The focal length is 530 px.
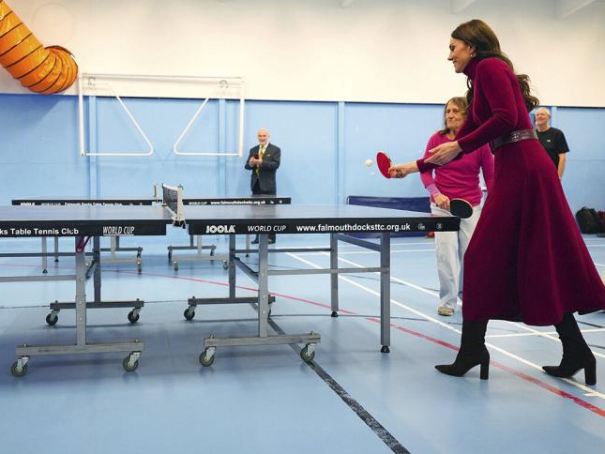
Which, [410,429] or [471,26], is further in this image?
[471,26]

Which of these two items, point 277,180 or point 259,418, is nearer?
point 259,418

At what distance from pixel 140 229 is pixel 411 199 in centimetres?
761

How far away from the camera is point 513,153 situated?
8.30 ft

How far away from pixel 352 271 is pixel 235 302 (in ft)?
4.18

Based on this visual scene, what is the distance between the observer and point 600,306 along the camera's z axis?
2595mm

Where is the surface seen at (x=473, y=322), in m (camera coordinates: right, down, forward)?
(0.82, 0.46, 2.70)

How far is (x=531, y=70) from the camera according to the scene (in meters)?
10.5

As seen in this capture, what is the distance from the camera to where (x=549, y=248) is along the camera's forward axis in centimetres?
249

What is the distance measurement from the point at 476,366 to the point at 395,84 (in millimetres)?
7568

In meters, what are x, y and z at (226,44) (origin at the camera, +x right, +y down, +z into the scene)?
(-1.31, -3.14, 8.87)

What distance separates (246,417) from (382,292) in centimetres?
122

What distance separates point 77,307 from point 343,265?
4303 millimetres

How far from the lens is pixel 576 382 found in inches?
112

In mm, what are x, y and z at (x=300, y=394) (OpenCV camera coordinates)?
(-15, 778, 2518)

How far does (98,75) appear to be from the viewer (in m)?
8.28

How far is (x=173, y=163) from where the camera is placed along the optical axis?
29.1 feet

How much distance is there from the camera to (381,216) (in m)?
2.95

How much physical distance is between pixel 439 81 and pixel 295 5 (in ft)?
9.88

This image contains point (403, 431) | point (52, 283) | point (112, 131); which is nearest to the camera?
point (403, 431)

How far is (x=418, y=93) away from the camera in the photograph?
9918mm

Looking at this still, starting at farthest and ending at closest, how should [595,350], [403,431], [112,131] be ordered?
[112,131] → [595,350] → [403,431]

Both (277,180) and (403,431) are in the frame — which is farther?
(277,180)
